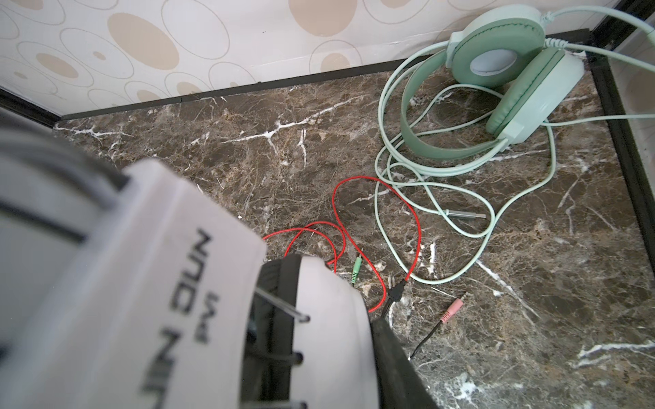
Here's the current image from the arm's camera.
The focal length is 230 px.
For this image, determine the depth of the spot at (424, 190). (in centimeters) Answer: About 33.7 centimeters from the camera.
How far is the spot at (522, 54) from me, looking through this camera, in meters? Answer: 0.283 meters, roughly.
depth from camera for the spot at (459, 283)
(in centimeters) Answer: I'd say 29.8 centimeters.
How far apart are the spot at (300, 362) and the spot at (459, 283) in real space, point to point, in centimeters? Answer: I'd say 29.6 centimeters.
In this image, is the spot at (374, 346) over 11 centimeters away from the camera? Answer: nope
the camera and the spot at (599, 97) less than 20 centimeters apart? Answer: nope
